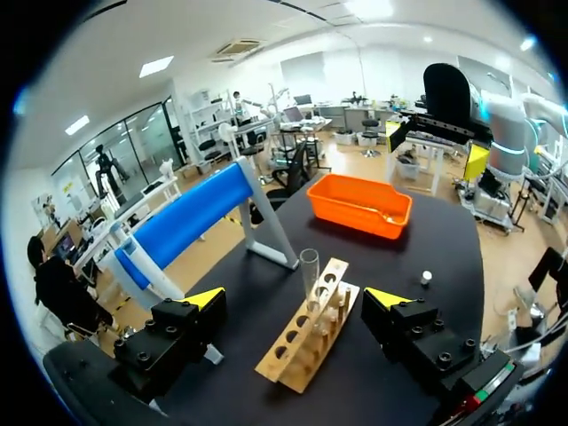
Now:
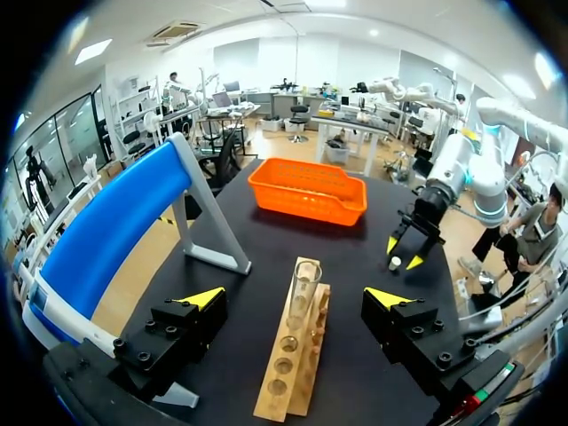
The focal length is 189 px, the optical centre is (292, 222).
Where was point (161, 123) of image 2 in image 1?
[236, 134]
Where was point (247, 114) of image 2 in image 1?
[318, 128]
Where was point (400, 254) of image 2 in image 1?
[434, 269]
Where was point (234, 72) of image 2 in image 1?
[304, 86]
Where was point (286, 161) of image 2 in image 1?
[341, 177]
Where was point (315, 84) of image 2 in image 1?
[383, 97]
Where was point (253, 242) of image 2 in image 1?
[305, 245]
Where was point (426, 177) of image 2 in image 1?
[492, 195]
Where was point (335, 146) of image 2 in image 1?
[405, 162]
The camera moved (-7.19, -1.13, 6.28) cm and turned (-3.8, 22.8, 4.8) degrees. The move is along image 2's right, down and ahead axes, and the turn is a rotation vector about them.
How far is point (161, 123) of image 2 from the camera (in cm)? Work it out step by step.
Same point in image 1: (236, 134)
Lens distortion: too large to triangulate
Depth by eye ~ 196.7 cm
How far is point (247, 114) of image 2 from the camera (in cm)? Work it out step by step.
Same point in image 1: (318, 128)
Lens distortion: too large to triangulate
Depth by eye ~ 164.1 cm
